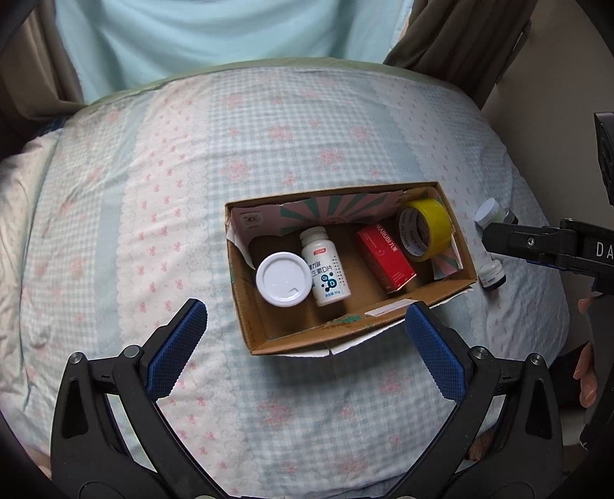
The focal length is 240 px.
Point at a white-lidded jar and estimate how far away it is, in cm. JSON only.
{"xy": [284, 279], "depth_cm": 28.6}
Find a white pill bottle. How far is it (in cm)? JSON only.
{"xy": [325, 266], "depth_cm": 30.6}
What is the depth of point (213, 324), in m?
0.301
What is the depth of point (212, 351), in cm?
28.6
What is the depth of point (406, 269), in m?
0.326
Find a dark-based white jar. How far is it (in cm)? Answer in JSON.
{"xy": [492, 277], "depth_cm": 34.5}
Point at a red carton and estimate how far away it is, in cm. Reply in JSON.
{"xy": [385, 257], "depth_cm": 33.0}
